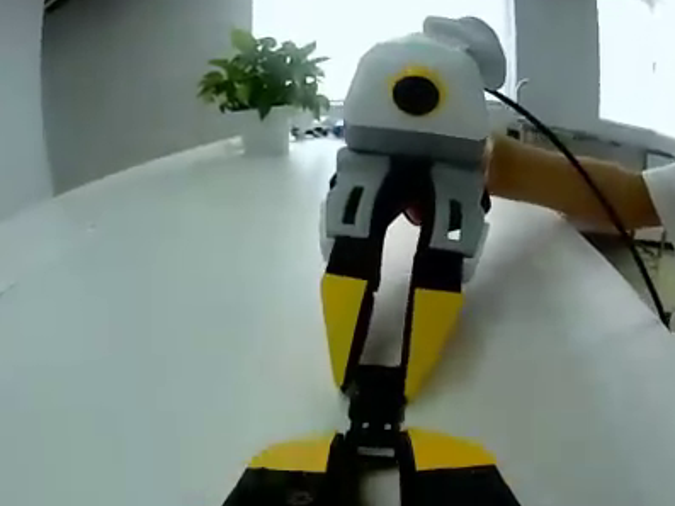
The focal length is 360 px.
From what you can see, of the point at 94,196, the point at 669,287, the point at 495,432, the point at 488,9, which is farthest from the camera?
the point at 488,9

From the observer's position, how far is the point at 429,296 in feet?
0.490

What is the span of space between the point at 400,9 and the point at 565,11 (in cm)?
112.3

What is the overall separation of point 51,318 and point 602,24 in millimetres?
2897

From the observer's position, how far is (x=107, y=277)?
26.8 centimetres

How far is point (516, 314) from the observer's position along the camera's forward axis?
191 millimetres

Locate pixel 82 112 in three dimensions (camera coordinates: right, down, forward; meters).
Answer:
(-2.304, -1.270, 2.458)

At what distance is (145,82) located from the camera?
2.296 metres

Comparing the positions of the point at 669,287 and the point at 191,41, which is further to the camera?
the point at 191,41

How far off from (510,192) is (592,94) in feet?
7.892

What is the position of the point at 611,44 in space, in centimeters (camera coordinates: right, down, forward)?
(182.2, -145.8, 160.8)

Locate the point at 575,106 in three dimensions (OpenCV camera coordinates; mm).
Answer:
(1557, -1001, 1867)

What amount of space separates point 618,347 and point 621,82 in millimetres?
2667

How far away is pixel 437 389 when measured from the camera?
0.144m

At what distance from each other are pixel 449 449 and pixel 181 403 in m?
0.117

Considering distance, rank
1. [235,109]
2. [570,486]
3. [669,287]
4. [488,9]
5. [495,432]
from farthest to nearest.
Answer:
[488,9] > [669,287] > [235,109] > [495,432] > [570,486]

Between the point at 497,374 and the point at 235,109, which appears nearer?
the point at 497,374

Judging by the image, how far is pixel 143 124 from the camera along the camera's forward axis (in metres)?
2.438

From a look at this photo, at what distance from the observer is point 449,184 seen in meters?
0.181

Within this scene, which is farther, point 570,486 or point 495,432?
point 495,432

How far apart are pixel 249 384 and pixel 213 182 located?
520mm

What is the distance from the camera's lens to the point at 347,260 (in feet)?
0.535

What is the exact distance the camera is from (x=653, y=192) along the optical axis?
0.792 feet
